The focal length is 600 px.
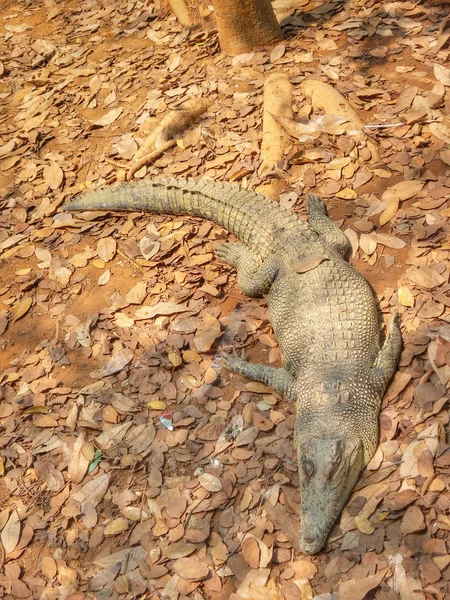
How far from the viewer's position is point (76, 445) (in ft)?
12.3

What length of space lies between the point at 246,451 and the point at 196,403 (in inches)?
19.2

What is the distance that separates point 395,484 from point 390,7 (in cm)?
466

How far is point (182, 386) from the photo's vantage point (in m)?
3.90

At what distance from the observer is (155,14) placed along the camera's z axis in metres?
6.94

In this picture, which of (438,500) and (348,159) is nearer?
(438,500)

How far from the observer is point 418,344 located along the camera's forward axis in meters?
3.65

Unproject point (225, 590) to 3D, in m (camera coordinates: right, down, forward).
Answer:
(0.00, 1.46, 3.02)

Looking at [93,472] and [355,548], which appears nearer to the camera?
[355,548]

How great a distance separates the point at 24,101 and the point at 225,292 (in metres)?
3.74

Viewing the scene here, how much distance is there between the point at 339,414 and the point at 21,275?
288 cm

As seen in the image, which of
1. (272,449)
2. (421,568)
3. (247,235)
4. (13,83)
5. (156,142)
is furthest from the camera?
(13,83)

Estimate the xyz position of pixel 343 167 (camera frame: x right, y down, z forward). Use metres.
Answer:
(0.93, -1.04, 4.72)

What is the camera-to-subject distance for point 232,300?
4340mm

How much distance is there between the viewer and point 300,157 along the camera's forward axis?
4887 millimetres

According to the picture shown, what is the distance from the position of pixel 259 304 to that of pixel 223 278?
37 centimetres

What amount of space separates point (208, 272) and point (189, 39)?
3183 millimetres

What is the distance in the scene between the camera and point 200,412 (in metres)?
3.75

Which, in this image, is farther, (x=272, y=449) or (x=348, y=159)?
(x=348, y=159)

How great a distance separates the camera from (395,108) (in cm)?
494

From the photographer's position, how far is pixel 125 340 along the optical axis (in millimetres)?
4227

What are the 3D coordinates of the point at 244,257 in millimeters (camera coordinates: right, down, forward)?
(143, -311, 4402)

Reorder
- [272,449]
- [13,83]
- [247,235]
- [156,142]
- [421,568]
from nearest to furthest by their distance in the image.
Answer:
[421,568] < [272,449] < [247,235] < [156,142] < [13,83]
